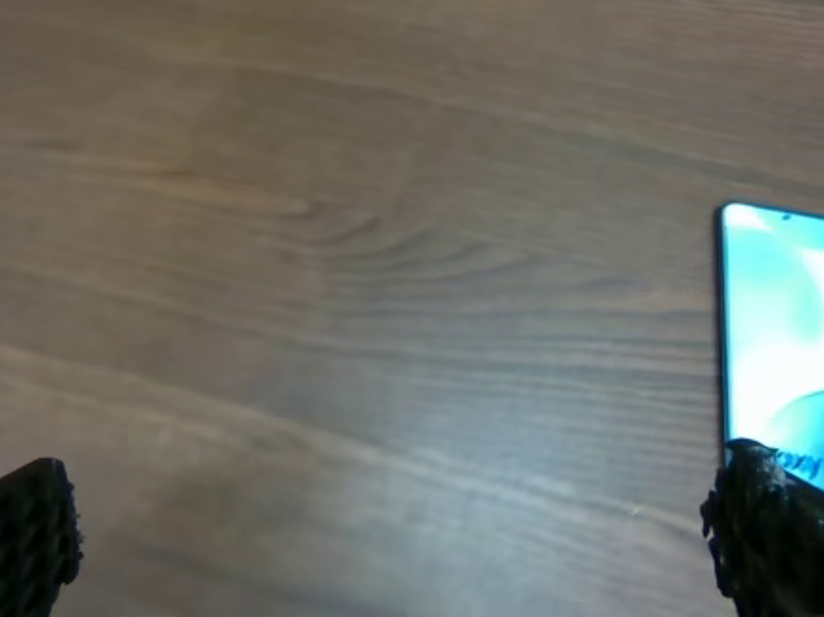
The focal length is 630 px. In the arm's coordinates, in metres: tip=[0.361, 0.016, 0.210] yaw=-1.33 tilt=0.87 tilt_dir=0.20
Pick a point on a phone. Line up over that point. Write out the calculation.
Phone: pixel (798, 374)
Going straight down, the gripper lands at: (347, 528)
Error right in the image: about 0.230 m
Error up in the image: about 0.075 m
Image right, in the arm's axes = (cos(yaw), sin(yaw)) = (cos(-1.33), sin(-1.33)) = (0.238, -0.971)
Image up, in the arm's axes = (-sin(yaw), cos(yaw)) = (0.971, 0.238)
Move = error right * image right + error up * image up = 0.230 * (0.238, -0.971) + 0.075 * (0.971, 0.238) = (0.128, -0.205) m
Goal = tip + move = (0.361, 0.016) + (0.128, -0.205) = (0.489, -0.189) m
Length of the move = sqrt(0.128^2 + (-0.205)^2) = 0.242 m
Lined up already (within 0.02 m)? 0.242 >= 0.02, so no
